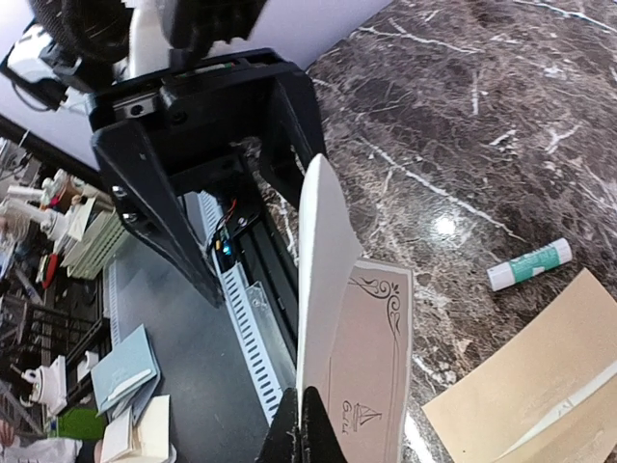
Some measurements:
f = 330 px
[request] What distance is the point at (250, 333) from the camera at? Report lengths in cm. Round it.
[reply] 44 cm
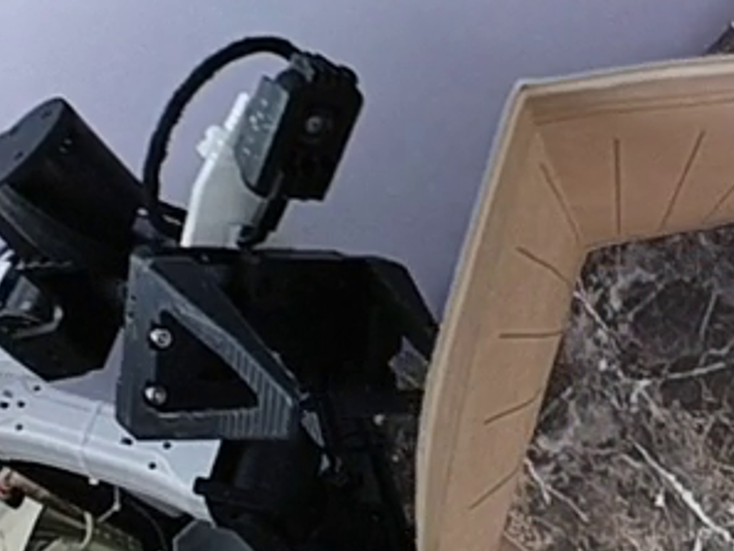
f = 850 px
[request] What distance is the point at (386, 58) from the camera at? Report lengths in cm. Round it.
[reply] 69 cm
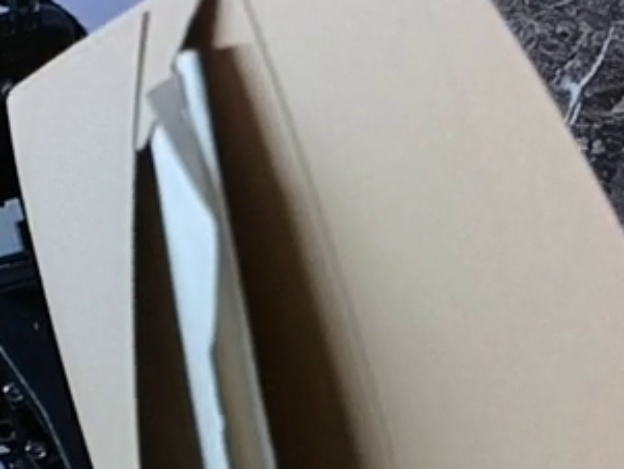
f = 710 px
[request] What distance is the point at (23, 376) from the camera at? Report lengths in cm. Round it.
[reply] 16 cm
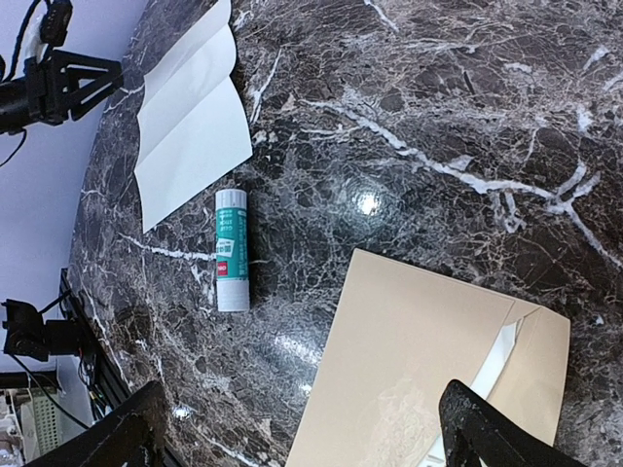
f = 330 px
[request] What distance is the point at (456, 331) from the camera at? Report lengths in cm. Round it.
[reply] 15 cm
